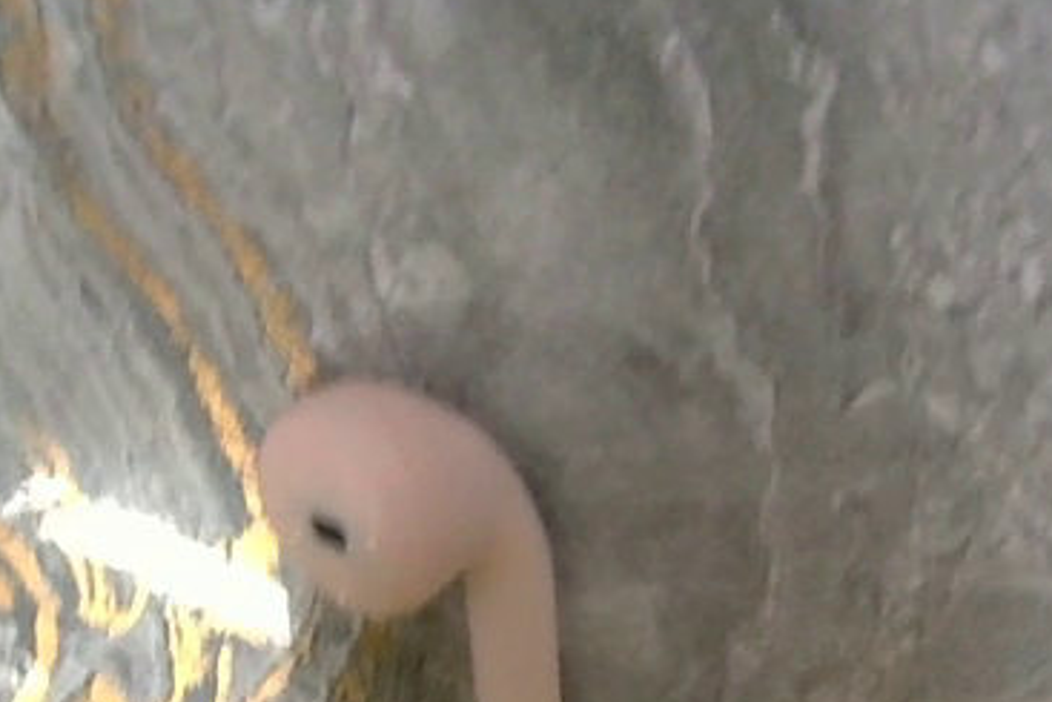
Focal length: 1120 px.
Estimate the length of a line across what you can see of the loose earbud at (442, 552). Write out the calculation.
True span ≈ 2.8 cm
Endpoints: (295, 404), (561, 673)
Span in the image = √((561 − 295)² + (673 − 404)²) = 378 px
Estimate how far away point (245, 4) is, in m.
0.07
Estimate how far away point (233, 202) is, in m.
0.07
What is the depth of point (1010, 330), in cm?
7.7
